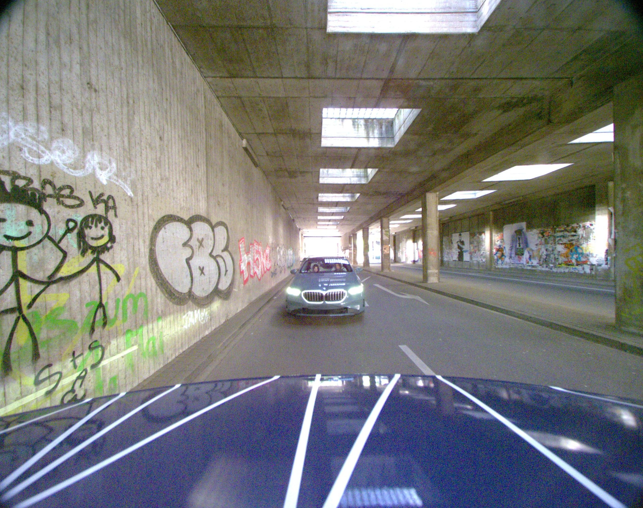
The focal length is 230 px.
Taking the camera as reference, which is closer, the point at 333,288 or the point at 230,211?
the point at 333,288

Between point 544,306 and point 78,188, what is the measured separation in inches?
366

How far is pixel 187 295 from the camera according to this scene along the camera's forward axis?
3.77 m

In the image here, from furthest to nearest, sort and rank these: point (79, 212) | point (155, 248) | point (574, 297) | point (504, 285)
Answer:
point (504, 285) > point (574, 297) > point (155, 248) > point (79, 212)

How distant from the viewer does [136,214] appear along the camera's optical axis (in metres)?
2.78

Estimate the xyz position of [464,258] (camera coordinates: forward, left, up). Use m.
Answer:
(21.33, -12.93, -0.46)

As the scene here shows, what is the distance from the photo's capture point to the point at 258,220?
8.71 m

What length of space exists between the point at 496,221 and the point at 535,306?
13.8 metres

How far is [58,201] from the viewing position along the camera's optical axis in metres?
1.93

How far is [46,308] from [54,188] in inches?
38.3

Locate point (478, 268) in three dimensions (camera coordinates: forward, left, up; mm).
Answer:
(19613, -12996, -1217)

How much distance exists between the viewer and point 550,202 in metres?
13.5

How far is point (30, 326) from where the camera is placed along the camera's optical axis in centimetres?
170

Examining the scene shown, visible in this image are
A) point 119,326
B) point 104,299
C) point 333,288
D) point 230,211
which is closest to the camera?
point 104,299

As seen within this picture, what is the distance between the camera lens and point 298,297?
16.9ft

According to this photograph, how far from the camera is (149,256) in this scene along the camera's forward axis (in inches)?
116

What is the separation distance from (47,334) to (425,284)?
1136 centimetres

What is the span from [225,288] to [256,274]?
9.49 ft

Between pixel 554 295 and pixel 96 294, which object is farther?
pixel 554 295

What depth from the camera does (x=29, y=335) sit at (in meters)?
1.69

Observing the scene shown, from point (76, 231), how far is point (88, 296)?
0.61 metres

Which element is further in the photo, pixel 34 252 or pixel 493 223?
pixel 493 223

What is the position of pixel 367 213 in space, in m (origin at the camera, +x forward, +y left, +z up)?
(18.54, -3.60, 3.20)
